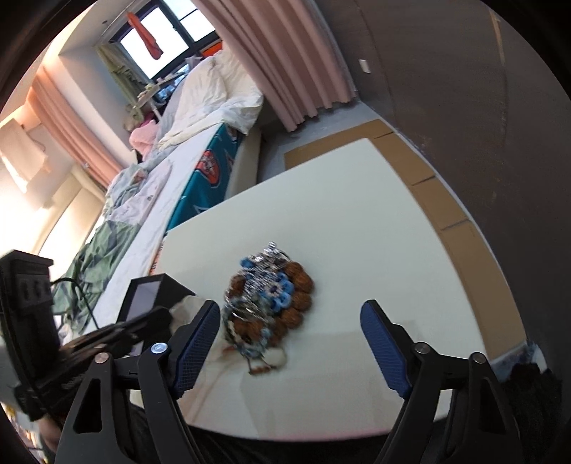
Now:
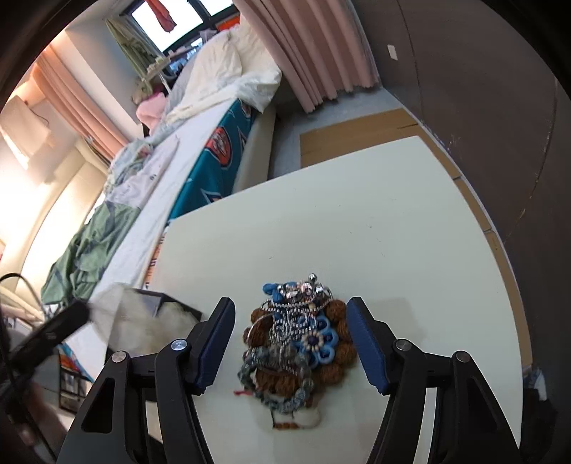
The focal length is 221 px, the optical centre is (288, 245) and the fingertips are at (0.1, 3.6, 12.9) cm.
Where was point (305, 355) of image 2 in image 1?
[268, 300]
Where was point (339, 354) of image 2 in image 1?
[295, 299]
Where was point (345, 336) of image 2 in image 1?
[300, 286]
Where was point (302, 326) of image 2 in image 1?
[266, 280]
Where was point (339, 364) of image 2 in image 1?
[297, 309]
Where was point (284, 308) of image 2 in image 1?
[254, 271]
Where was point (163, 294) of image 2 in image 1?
[164, 276]
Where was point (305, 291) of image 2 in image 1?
[268, 254]
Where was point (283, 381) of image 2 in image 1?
[253, 326]
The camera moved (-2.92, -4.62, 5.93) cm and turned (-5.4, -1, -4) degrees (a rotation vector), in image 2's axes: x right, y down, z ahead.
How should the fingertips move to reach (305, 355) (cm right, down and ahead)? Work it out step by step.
Same point in image 1: (268, 300)
Lens distortion: too large to triangulate
Estimated depth ≈ 13.8 cm
Right of the camera ≈ 1.2 cm
Down from the camera ≈ 7.6 cm
Offset = (right, down, depth) - fingertips = (1.2, 7.6, 13.8) - (0.1, 3.6, 12.9) = (1.1, 4.0, 0.9) cm
If I closed now, would that point be between the fingertips? no
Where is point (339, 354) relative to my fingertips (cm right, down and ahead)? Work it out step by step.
Same point in image 1: (295, 299)
Lens distortion: too large to triangulate
Estimated depth ≈ 13.8 cm
Right of the camera ≈ 3.5 cm
Down from the camera ≈ 7.6 cm
Offset = (right, down, depth) - fingertips = (3.5, 7.6, 13.8) - (0.1, 3.6, 12.9) = (3.4, 4.0, 0.9) cm
If I closed now, would that point be between the fingertips? no
